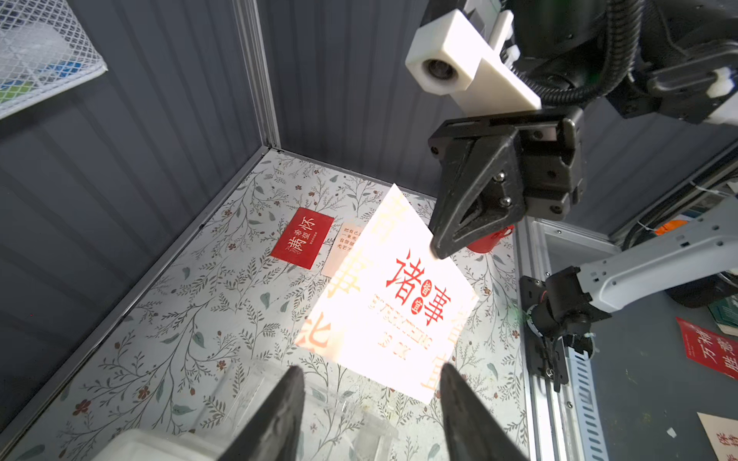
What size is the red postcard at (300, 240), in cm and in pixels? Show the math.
Physical span ≈ 13.7 cm
Opposite edges: (289, 263), (315, 211)
Span in pixels = √((315 - 289)² + (263 - 211)²) = 58 px
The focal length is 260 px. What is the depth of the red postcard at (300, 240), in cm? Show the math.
Depth = focal length · physical span / span in pixels = 260 · 13.7 / 58 = 61.4 cm
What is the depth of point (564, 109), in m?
0.150
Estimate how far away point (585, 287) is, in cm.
40.8
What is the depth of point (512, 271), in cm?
61.3
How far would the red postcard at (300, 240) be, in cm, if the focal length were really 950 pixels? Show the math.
Depth = focal length · physical span / span in pixels = 950 · 13.7 / 58 = 224.4 cm
